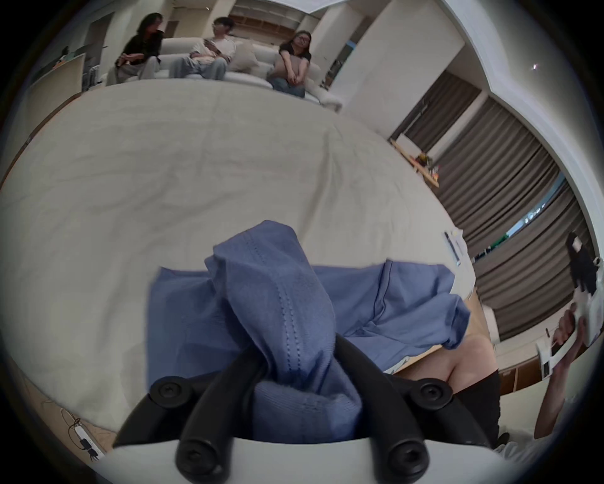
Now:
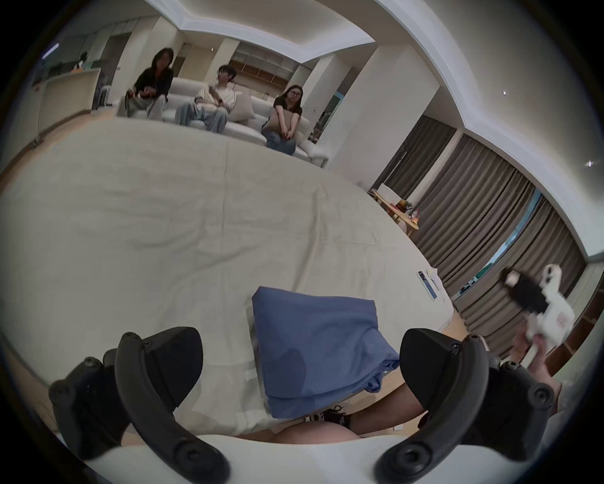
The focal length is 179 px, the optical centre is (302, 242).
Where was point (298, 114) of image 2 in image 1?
[307, 60]
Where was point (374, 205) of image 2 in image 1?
[394, 152]
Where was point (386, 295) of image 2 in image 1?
[412, 258]
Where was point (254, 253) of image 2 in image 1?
[240, 199]
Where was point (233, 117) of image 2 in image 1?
[233, 66]
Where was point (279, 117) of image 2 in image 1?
[285, 62]
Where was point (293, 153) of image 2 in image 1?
[302, 97]
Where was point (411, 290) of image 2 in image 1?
[437, 253]
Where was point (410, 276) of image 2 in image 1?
[435, 236]
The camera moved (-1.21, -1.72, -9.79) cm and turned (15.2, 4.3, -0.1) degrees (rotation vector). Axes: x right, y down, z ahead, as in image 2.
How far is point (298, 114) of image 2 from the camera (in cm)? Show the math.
Same point in image 1: (307, 60)
Lens distortion: too large to triangulate
Depth ≈ 184.1 cm
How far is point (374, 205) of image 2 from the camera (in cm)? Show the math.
Same point in image 1: (394, 152)
Lens distortion: too large to triangulate
Depth ≈ 111.5 cm
